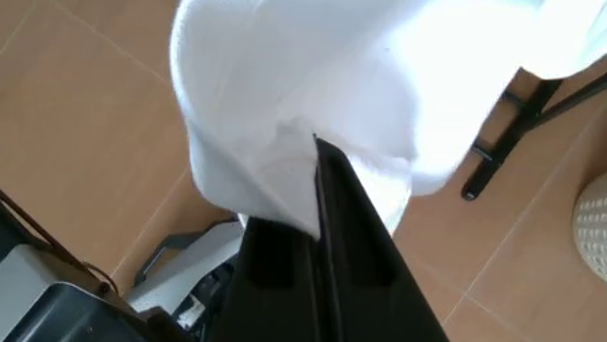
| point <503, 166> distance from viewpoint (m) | 1.21 |
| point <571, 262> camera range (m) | 1.16 |
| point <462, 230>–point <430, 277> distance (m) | 0.15 |
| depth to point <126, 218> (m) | 1.31 |
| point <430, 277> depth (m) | 1.20 |
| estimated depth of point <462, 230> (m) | 1.20 |
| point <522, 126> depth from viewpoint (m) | 1.10 |
